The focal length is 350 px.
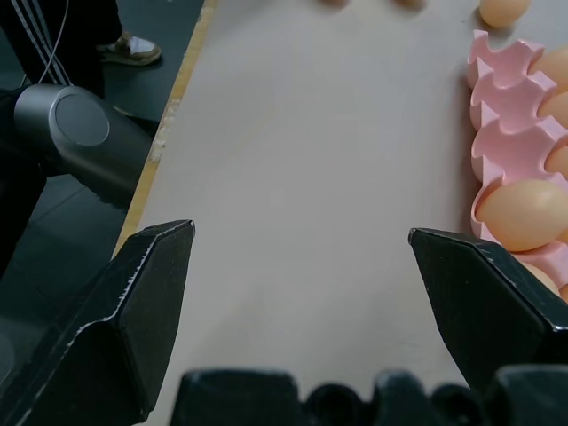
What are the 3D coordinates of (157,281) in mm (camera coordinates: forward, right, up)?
(71, -25, -14)

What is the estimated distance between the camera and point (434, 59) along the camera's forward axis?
11.45 inches

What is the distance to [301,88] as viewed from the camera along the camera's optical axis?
0.259m

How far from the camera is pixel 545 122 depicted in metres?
0.222

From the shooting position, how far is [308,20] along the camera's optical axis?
290mm

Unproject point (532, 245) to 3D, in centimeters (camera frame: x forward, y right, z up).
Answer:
(18.7, 13.6, -1.8)

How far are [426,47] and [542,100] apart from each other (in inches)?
3.96

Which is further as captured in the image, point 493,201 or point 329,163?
point 329,163

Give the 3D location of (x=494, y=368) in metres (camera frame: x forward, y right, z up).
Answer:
(0.068, 0.042, -0.031)

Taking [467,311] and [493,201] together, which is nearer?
[467,311]

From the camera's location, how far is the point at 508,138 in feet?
0.761

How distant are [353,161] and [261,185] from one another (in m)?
0.065

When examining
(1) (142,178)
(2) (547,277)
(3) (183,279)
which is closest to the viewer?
(3) (183,279)

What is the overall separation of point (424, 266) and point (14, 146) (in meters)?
0.438

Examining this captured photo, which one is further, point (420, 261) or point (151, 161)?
point (151, 161)

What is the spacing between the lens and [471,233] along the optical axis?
0.228 m

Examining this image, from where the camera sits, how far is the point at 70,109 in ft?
1.227

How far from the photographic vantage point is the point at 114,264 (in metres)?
0.066

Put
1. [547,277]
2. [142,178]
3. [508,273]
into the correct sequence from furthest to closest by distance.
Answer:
[142,178] → [547,277] → [508,273]

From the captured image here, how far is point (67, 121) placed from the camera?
37.0 cm

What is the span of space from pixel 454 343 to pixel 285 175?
0.159 meters

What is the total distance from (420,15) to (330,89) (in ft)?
0.433

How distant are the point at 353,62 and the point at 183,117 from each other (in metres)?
0.141
